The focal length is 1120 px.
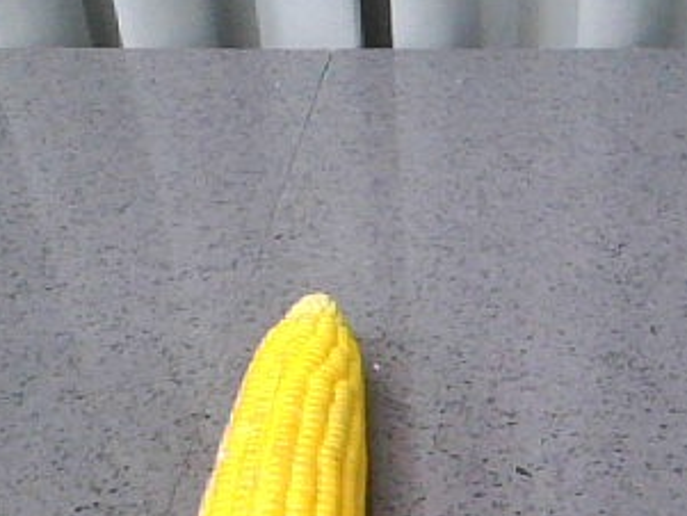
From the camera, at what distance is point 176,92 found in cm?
65.9

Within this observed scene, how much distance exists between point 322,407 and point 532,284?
151 millimetres

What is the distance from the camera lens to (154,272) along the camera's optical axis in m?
0.512

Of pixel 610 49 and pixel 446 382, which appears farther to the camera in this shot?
pixel 610 49

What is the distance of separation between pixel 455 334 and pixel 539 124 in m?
0.183

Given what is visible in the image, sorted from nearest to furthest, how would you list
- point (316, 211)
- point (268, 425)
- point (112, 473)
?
point (268, 425), point (112, 473), point (316, 211)

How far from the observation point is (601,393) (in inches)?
16.64

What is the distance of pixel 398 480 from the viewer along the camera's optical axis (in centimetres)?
39.6

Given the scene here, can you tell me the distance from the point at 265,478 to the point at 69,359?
157 mm

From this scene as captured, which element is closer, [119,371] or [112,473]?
[112,473]

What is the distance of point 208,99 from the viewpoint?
2.136 ft

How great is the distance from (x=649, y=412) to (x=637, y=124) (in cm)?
22.4

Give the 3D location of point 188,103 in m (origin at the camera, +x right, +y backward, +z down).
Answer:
(-0.087, -0.648, -0.087)

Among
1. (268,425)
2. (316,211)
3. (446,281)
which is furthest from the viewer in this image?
(316,211)

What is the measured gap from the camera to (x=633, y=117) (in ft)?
1.964

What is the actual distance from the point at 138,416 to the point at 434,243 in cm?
16.0

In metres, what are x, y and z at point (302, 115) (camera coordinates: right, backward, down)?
(-0.022, -0.628, -0.079)

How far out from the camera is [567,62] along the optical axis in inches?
25.93

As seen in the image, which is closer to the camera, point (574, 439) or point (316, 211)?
point (574, 439)

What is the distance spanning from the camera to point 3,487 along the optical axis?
408 mm

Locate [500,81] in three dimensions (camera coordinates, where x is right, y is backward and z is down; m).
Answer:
(0.091, -0.645, -0.102)

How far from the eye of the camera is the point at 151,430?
1.401 feet

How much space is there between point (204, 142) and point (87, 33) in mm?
191
